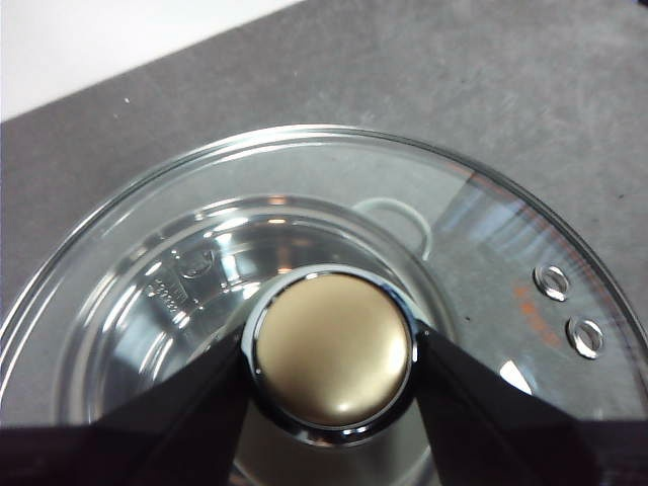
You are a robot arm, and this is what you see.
**Question:** Distance between the spot at x=572, y=192 and the spot at x=623, y=33 please
In centimeters, please. Tell me briefly.
**Answer:** Roughly 35.5 cm.

**Question:** Say the depth of the spot at x=623, y=33. In centimeters, please. Answer in a sentence.
**Answer:** It's about 69.3 cm away.

**Question:** distance from camera to the round metal-topped knob at x=333, y=347 (centimeters)? Tell me briefly.
**Answer:** 10.2 cm from the camera.

